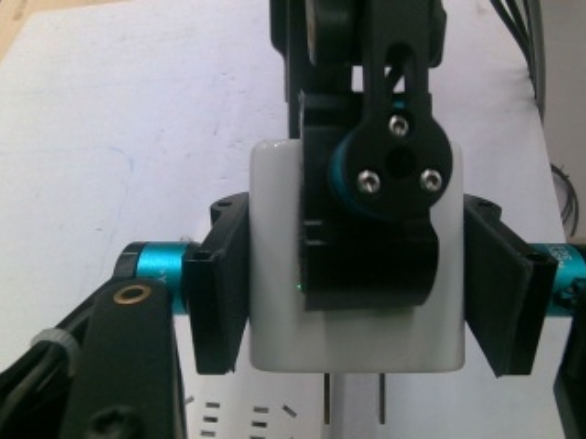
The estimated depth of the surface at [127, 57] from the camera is 39.8 cm.
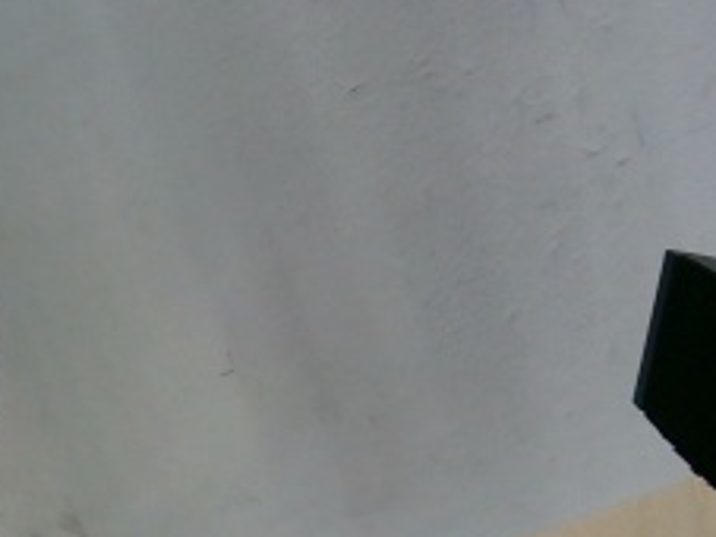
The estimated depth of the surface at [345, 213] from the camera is 21.8 cm.
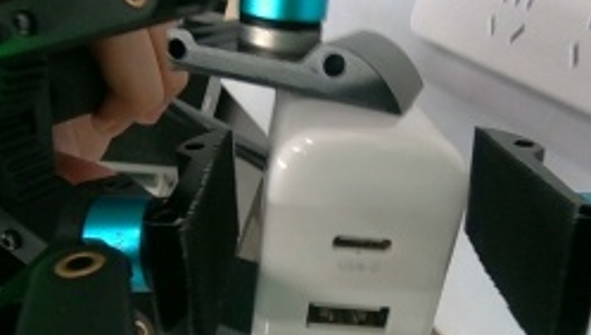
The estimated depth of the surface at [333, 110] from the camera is 7.1 cm.
